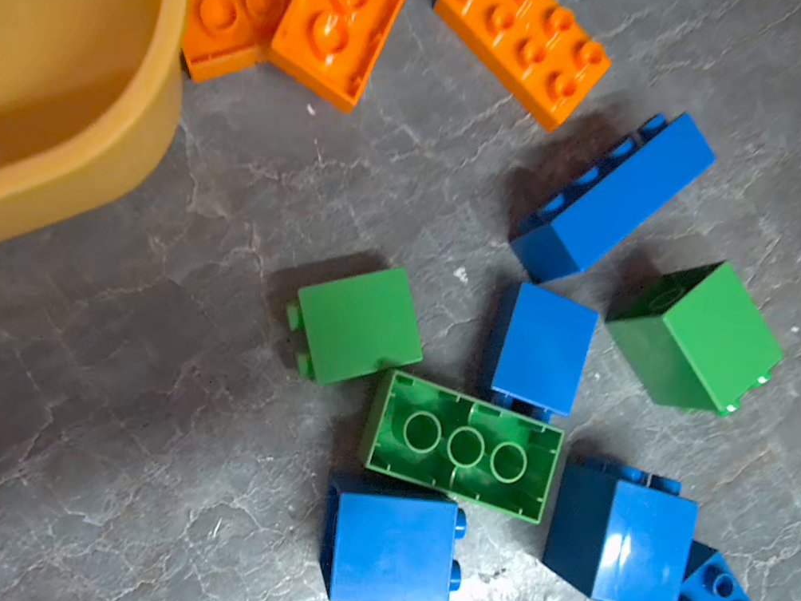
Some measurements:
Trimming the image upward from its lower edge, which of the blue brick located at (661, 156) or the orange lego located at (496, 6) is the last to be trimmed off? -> The orange lego
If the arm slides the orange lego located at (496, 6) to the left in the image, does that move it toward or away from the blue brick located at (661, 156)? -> Away from
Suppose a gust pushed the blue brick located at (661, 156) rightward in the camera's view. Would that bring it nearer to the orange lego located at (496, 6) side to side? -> No
